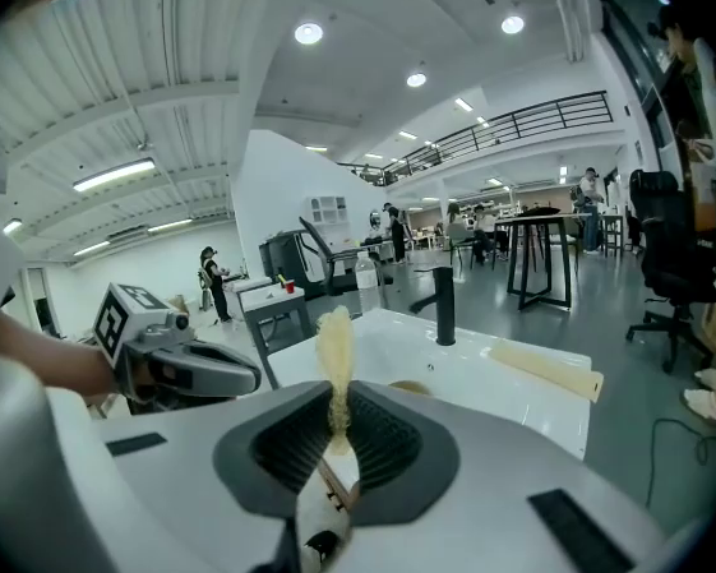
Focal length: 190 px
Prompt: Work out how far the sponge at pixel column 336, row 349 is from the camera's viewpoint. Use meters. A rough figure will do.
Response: The sponge at pixel column 336, row 349 appears at a camera distance of 0.12 meters.

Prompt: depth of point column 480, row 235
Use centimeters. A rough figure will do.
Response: The distance from the camera to point column 480, row 235 is 314 centimeters.

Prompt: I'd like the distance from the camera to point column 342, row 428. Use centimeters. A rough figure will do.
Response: Measured from the camera, point column 342, row 428 is 10 centimeters away.

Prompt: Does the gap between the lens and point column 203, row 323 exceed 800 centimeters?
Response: nope

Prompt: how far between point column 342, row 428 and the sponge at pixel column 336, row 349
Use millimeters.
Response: The Euclidean distance from point column 342, row 428 to the sponge at pixel column 336, row 349 measures 48 millimeters.

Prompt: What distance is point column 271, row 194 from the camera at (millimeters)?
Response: Point column 271, row 194 lies at roughly 3117 millimeters from the camera.

